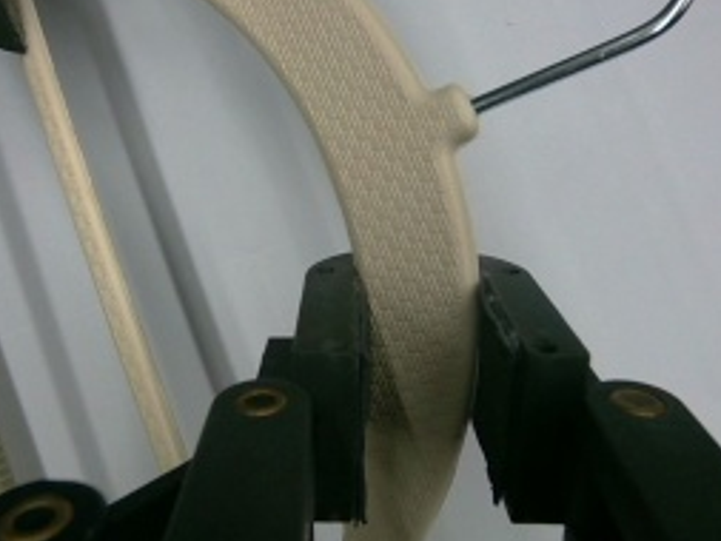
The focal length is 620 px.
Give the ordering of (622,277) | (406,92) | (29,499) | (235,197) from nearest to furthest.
(29,499) → (406,92) → (235,197) → (622,277)

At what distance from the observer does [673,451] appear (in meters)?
0.063

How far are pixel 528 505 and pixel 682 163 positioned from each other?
0.166 meters

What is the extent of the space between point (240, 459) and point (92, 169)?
0.126 meters

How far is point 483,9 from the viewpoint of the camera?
7.81 inches

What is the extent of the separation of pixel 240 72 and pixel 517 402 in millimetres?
135

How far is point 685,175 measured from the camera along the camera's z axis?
0.673 ft

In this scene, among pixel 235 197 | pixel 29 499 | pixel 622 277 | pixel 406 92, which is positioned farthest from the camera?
pixel 622 277

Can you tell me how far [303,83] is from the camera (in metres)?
0.086

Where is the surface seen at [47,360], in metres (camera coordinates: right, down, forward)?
(-0.077, 0.022, 0.152)

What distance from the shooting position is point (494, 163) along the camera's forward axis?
0.189m

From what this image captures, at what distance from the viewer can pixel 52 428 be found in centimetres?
14.9

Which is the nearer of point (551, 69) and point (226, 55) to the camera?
point (226, 55)

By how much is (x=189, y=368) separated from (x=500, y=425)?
0.100m

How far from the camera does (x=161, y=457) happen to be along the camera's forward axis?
137 mm

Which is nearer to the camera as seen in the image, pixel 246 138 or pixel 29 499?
pixel 29 499

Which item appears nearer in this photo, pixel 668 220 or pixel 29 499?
pixel 29 499

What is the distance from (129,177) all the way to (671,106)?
0.175 metres

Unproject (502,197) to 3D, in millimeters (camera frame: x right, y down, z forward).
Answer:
(43, -22, 187)

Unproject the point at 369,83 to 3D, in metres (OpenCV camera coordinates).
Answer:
(0.001, -0.026, 0.085)

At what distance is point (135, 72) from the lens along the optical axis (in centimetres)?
16.9

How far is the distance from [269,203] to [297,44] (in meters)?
0.089

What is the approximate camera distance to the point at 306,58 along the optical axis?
0.279 ft
